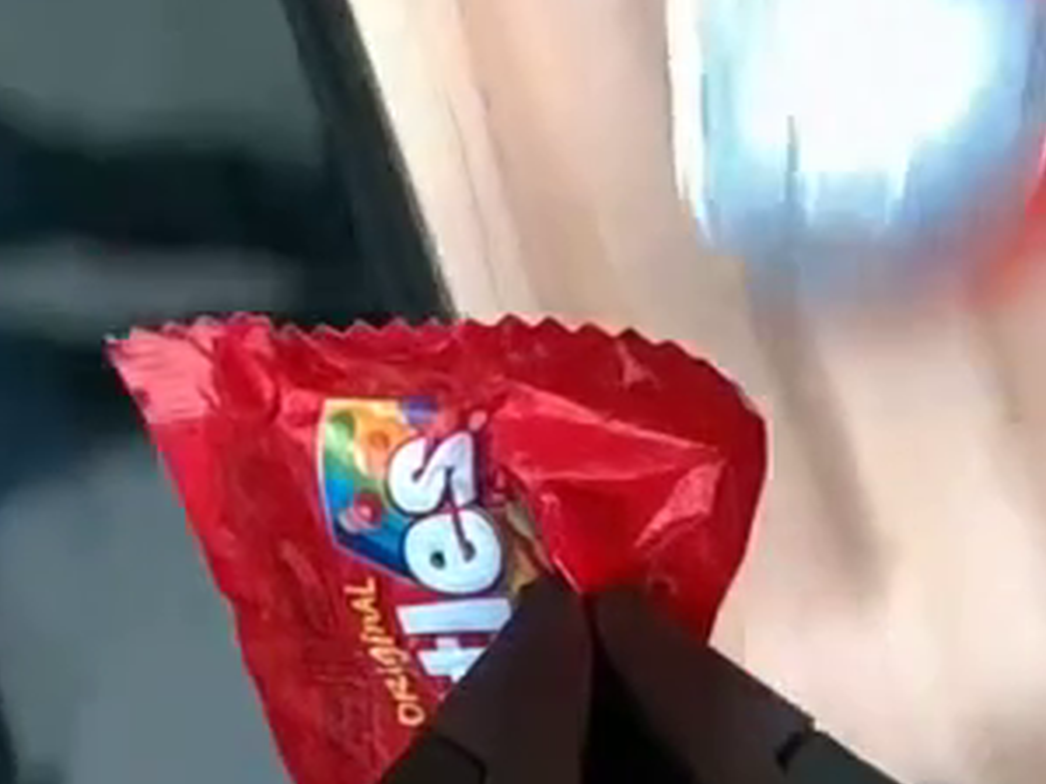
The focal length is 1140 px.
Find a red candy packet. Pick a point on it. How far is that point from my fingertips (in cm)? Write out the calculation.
Where the fingertips would meet: pixel (597, 630), depth ≈ 10.9 cm
Red candy packet: pixel (414, 460), depth ≈ 11.2 cm
Forward = object depth − fingertip depth = 11.2 − 10.9 = 0.3 cm
Right of the fingertips ≈ -1.8 cm
Down from the fingertips ≈ -1.6 cm
Straight-line distance = √(forward² + right² + down²) = √(0.3² + (-1.8)² + (-1.6)²) = 2.4 cm
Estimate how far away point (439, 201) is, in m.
0.32
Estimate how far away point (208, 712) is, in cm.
152.8
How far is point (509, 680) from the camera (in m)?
0.08
